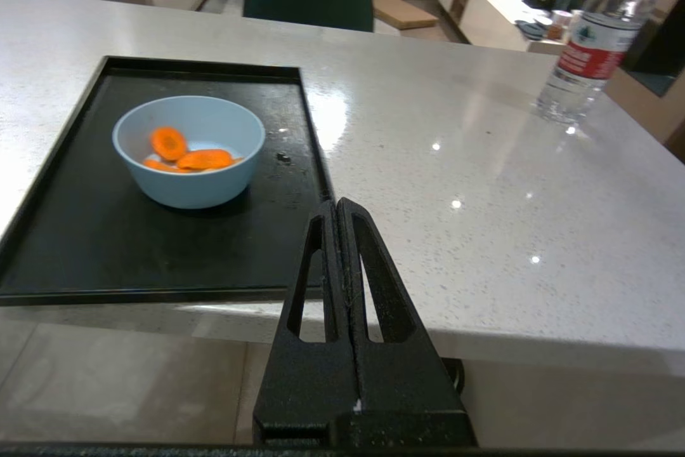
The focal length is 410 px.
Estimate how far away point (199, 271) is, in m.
0.289
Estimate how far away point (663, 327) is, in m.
0.315
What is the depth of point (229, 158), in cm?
36.1
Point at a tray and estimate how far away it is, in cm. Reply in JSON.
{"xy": [97, 246], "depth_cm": 29.3}
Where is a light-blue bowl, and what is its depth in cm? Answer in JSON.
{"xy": [219, 125], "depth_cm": 38.5}
